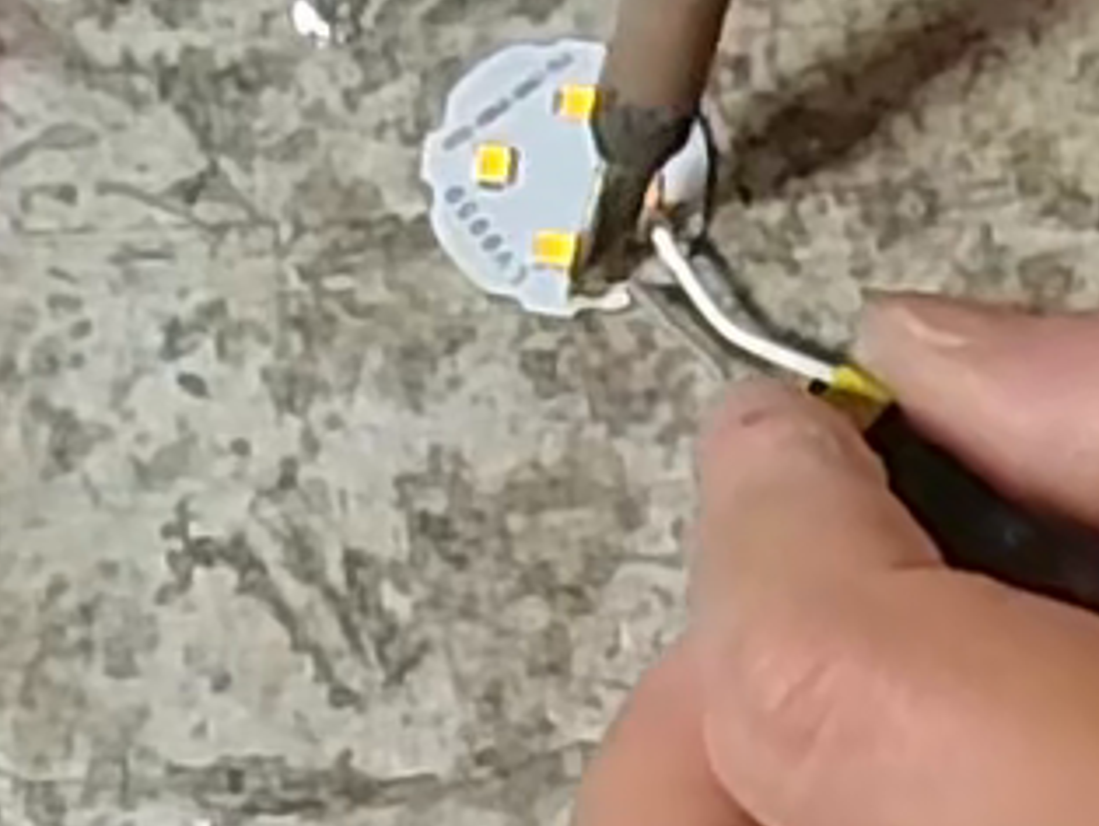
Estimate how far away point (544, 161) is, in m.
0.183
